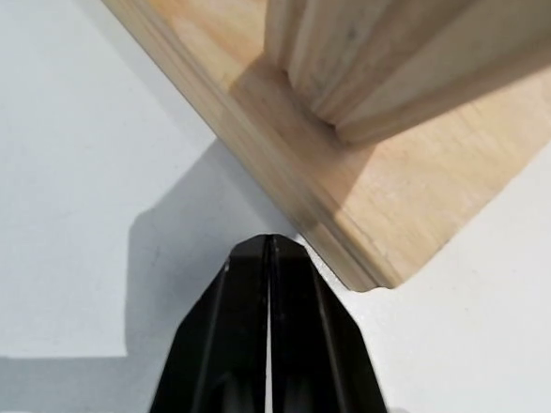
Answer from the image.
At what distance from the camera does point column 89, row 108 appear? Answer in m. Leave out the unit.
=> 0.105
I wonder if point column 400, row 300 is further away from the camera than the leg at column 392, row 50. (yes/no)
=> Yes.
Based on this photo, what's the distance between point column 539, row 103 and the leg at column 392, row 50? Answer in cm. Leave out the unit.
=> 8.0
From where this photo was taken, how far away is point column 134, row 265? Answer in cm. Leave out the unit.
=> 9.2
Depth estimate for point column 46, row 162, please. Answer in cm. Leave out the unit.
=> 9.7
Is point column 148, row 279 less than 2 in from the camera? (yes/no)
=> No.
